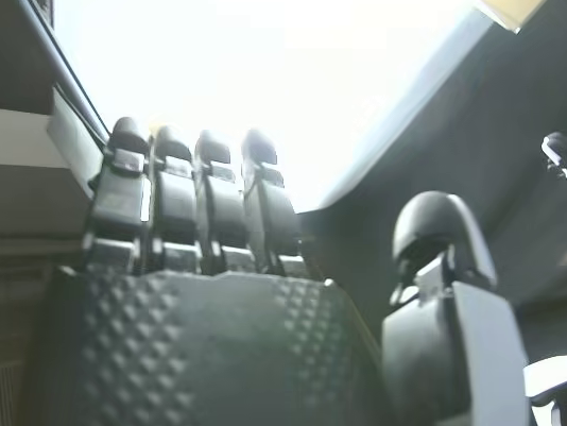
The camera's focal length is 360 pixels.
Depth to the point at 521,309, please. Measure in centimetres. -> 92.8 cm
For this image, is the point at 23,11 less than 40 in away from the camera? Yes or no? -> yes
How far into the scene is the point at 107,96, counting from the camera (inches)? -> 18.1 in
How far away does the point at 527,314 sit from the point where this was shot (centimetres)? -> 91.6 cm
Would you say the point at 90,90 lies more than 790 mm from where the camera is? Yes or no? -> no
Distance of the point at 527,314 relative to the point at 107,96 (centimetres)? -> 108.3 cm
